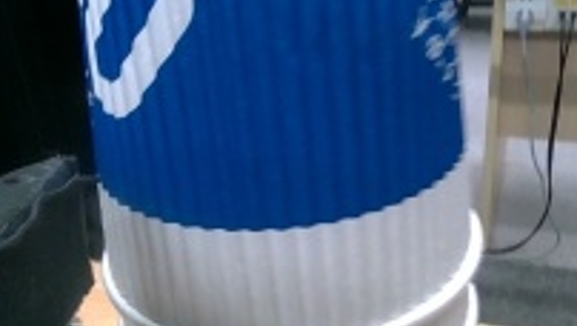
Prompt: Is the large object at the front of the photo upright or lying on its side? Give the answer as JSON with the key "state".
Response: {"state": "upside down or upright, not lying on its side"}

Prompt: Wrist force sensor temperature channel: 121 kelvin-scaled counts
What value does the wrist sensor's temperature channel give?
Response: The temperature channel reads 121 kelvin-scaled counts.

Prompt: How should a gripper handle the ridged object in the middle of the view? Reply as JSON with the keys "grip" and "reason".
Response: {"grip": "gentle, even pressure on the sides", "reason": "thin walls could be crushed by a hard squeeze"}

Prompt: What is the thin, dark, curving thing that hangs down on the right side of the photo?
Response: It looks like a black cable.

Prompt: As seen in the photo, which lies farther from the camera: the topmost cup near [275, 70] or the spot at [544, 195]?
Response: the spot at [544, 195]

